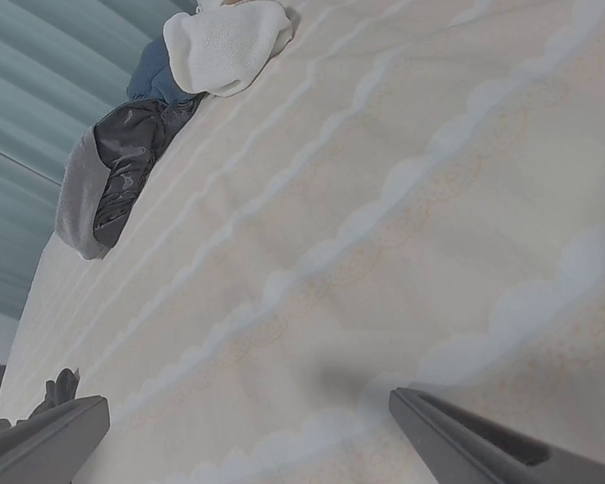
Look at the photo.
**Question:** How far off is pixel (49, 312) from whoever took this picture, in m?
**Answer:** Along the camera's viewing axis, pixel (49, 312) is 0.578 m out.

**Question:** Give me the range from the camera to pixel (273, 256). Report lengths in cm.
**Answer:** Looking through the camera, pixel (273, 256) is about 18.2 cm away.

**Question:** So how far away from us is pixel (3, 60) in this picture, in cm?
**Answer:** Pixel (3, 60) appears at a camera distance of 91.7 cm.

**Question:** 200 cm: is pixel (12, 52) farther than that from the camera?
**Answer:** No.

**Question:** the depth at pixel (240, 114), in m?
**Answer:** From where the picture was taken, pixel (240, 114) is about 0.303 m away.

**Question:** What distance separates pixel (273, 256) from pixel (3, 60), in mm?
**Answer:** Between pixel (273, 256) and pixel (3, 60), the distance is 1810 mm.

